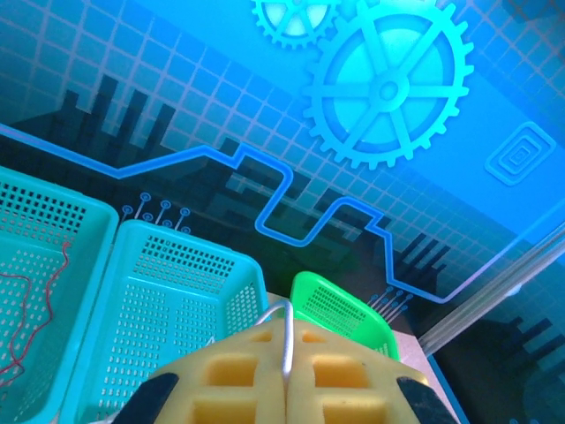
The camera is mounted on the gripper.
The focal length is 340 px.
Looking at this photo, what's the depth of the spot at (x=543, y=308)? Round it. Depth: 80 centimeters.
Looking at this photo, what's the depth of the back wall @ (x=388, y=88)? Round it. Depth: 56 centimeters.
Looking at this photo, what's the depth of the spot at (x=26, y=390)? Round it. Depth: 40 centimeters.
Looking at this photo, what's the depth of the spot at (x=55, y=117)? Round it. Depth: 50 centimeters.
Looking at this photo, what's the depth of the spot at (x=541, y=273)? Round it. Depth: 83 centimeters.
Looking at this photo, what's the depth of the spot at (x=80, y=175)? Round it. Depth: 56 centimeters.
